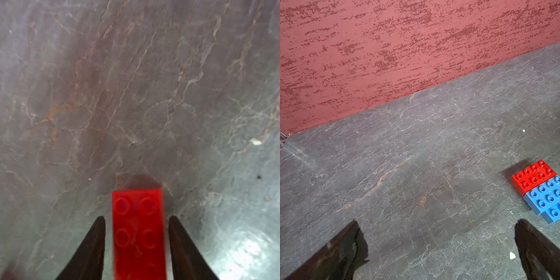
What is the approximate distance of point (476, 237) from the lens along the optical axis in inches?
9.90

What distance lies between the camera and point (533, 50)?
506mm

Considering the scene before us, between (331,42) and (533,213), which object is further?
(331,42)

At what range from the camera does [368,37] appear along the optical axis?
42.2cm

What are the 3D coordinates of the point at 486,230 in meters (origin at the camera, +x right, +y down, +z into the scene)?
(0.113, 0.141, 0.253)

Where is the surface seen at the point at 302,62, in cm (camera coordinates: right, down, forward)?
(-30.2, -19.0, 44.9)

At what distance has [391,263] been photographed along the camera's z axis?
10.52 inches

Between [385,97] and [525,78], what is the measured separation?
45.1 cm

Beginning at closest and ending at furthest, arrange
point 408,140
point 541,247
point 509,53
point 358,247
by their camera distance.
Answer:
point 541,247 < point 358,247 < point 408,140 < point 509,53

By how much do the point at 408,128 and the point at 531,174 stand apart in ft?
1.01

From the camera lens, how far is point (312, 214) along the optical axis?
365 mm

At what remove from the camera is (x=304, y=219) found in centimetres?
36.4

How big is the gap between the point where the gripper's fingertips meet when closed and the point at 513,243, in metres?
0.22

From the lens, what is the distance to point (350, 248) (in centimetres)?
9.0

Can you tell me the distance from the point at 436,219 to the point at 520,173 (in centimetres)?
16.6

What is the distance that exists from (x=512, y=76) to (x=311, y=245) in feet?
2.07

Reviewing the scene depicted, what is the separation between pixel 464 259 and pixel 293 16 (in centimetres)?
56.9

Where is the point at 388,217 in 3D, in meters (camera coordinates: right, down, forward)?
(-0.057, 0.139, 0.314)

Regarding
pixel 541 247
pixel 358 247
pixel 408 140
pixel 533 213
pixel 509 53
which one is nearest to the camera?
pixel 541 247

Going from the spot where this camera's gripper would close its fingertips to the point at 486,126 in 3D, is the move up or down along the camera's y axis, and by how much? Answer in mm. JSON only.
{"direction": "up", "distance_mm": 81}

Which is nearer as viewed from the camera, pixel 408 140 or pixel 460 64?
pixel 408 140

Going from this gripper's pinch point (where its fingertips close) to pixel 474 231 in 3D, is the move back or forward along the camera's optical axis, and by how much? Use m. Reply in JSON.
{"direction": "forward", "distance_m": 0.161}

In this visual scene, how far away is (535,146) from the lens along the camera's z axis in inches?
12.23

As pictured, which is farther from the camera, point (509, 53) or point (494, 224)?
point (509, 53)

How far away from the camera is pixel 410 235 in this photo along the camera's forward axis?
28.4 centimetres

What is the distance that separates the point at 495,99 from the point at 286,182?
58.6cm

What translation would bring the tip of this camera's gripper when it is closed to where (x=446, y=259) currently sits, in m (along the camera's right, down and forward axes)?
(0.032, 0.127, 0.152)
